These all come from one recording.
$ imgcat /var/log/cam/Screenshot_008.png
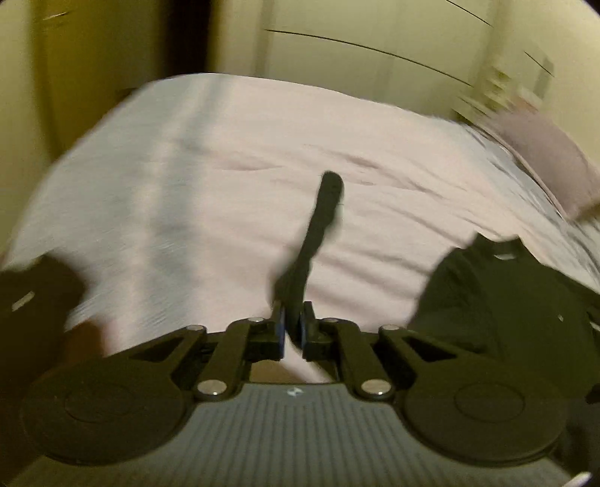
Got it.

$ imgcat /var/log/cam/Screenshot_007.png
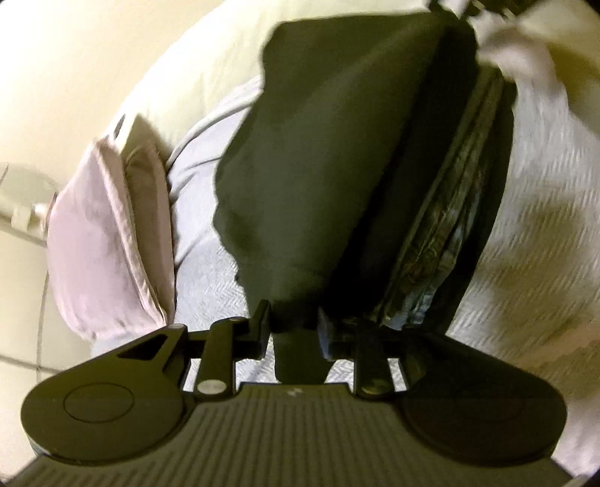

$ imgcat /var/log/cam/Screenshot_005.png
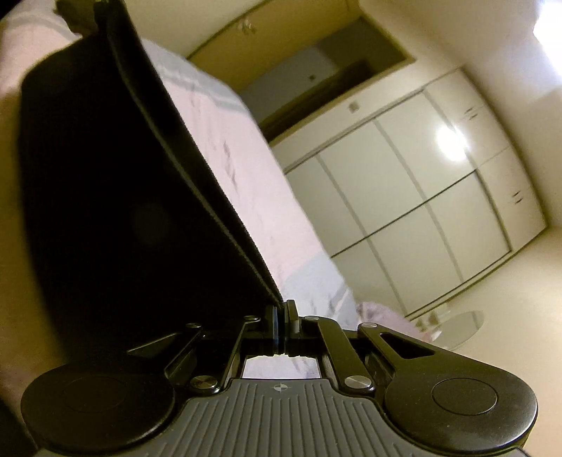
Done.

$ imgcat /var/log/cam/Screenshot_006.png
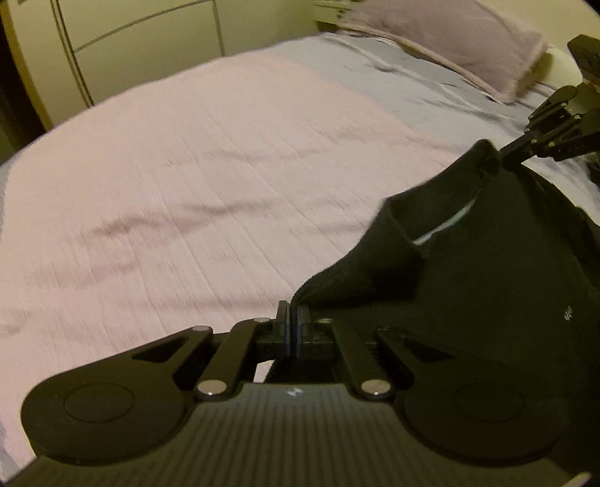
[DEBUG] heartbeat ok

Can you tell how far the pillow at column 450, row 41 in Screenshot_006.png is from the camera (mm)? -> About 619 mm
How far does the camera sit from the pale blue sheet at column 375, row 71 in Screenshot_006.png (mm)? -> About 605 mm
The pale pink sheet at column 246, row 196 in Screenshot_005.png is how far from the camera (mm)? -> About 765 mm
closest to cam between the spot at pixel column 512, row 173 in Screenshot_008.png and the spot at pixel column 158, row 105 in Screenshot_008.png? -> The spot at pixel column 158, row 105 in Screenshot_008.png
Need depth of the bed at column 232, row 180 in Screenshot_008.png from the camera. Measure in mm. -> About 425 mm
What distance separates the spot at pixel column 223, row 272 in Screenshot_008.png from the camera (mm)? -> About 322 mm
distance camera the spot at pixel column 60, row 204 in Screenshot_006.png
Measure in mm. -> About 342 mm
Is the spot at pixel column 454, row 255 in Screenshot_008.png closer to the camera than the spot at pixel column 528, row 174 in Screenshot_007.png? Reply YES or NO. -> NO
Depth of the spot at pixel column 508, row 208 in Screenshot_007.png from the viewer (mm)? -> About 235 mm
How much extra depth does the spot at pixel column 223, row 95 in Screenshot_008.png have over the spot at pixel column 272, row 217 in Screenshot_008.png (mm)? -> About 225 mm
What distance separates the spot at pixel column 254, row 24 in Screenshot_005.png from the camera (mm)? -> About 1579 mm
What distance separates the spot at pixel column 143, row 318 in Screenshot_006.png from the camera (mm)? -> About 251 mm
